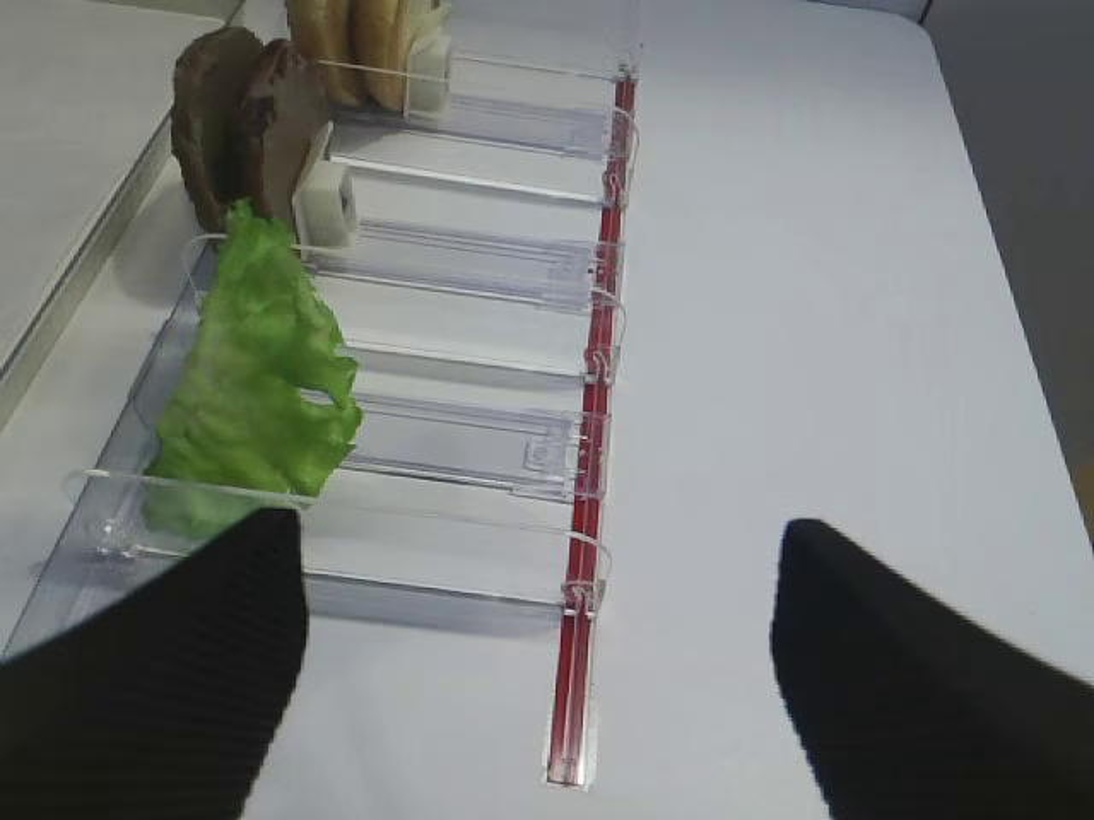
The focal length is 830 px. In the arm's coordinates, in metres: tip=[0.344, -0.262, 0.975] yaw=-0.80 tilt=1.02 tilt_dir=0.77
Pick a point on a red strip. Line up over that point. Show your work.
Red strip: at (592, 513)
Spot straight below the gripper: (545, 799)
Error right in the picture: about 0.018 m
Error up in the picture: about 0.100 m
Picture right, in the arm's axes = (cos(yaw), sin(yaw)) = (cos(-0.80), sin(-0.80)) = (0.697, -0.717)
Picture up, in the arm's axes = (-sin(yaw), cos(yaw)) = (0.717, 0.697)
Move = error right * picture right + error up * picture up = 0.018 * (0.697, -0.717) + 0.100 * (0.717, 0.697) = (0.084, 0.057) m
New position = tip + move = (0.344, -0.262) + (0.084, 0.057) = (0.428, -0.205) m
Distance to move = sqrt(0.084^2 + 0.057^2) = 0.102 m
Lined up before moving (within 0.02 m)? 0.102 >= 0.02, so no
